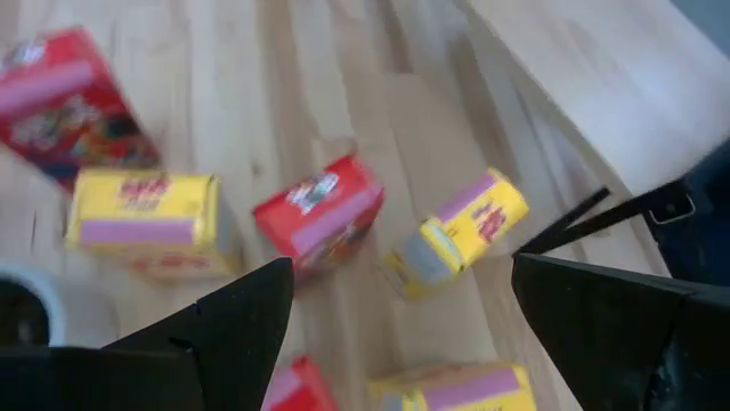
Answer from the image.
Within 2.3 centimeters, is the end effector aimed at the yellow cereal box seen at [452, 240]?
no
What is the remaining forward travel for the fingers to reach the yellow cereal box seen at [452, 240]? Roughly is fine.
roughly 4 inches
